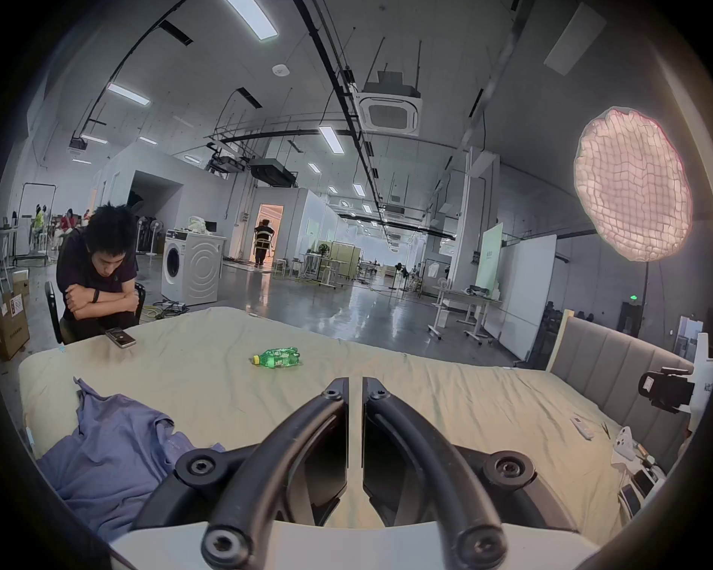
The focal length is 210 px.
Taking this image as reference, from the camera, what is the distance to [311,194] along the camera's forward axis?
684.7 cm

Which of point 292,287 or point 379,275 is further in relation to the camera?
point 379,275

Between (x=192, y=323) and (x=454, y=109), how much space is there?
5.83 metres

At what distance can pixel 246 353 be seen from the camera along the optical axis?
2.199 ft

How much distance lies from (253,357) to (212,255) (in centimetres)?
210.2

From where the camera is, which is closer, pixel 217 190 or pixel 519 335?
pixel 519 335

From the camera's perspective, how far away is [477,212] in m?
5.32

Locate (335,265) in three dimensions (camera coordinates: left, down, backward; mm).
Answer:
(628, -590, -6352)

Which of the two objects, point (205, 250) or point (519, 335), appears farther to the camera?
point (519, 335)

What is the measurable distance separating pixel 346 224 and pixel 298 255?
2107 mm

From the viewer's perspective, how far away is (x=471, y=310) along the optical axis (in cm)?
463.3

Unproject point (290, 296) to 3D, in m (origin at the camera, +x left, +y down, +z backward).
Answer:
(1.236, 0.222, -3.903)

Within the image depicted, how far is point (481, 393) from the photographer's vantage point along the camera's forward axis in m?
0.66

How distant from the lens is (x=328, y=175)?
23.902 ft

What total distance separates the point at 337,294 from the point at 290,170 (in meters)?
5.14

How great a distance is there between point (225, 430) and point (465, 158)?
750.7cm

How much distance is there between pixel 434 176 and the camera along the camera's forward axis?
21.781 feet

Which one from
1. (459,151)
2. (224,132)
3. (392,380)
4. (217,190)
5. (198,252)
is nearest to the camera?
(392,380)

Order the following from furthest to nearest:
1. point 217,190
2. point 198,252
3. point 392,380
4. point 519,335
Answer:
1. point 217,190
2. point 519,335
3. point 198,252
4. point 392,380

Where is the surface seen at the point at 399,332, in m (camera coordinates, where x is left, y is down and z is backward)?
(-0.630, 0.687, -3.031)

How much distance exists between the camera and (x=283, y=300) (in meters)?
3.49

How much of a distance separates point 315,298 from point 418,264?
4.25m

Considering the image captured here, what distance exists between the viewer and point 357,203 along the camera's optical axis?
7.68 meters
